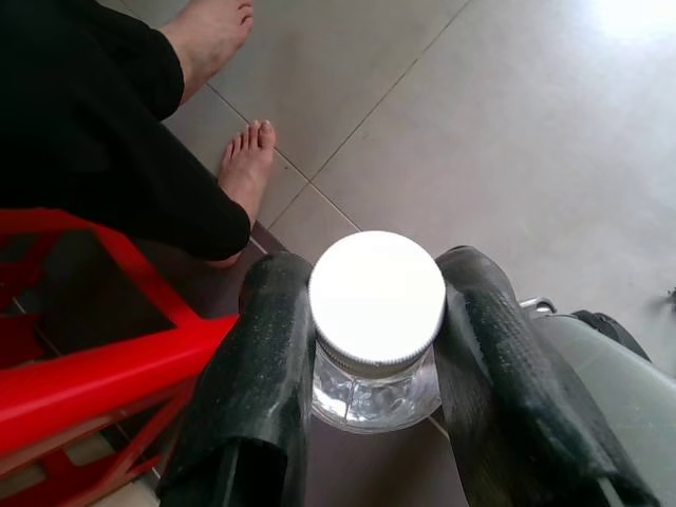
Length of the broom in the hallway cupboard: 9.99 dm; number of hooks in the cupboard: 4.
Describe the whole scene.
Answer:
Two black gripper fingers hold a clear container with a white cap above a tiled floor. A person in dark trousers with bare feet is at the upper left, next to a red plastic piece of furniture. A pale grey-green object is at the right edge, and light reflects off the floor at the upper right.
How far is the point at (589, 279) from me, looking through this camera? I need it in metres.
Answer:
0.579
Camera distance of the red stool at pixel (95, 371)? I need it in metres.
Answer:
0.401
What is the depth value of the white lid at pixel (377, 296)? I need it in metres.
Answer:
0.081
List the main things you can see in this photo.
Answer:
A clear container with a white cap, two black gripper fingers, a red plastic piece of furniture, a person's bare feet and dark trousers, a pale grey-green object and a tiled floor.
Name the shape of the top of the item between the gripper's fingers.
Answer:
Round, like a circle
I want to know how far the point at (621, 263) is from the camera. I need it in metres.
Answer:
0.570
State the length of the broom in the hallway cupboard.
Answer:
9.99 dm
